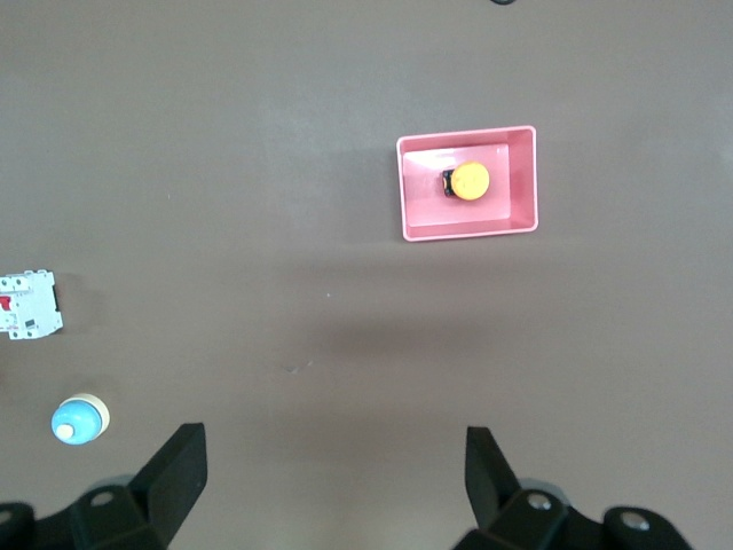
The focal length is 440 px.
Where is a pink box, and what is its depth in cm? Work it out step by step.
Pixel: (520, 185)
Endpoints: (400, 190), (535, 178)
Size in the image = √((535 − 400)² + (190 − 178)²) = 136 px
Real size ≈ 15.5 cm
Distance from the camera = focal length × real size / size in the image = 440 × 15.5 / 136 = 50.1 cm
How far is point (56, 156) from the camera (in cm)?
53.6
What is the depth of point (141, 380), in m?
0.59
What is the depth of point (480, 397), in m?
0.58
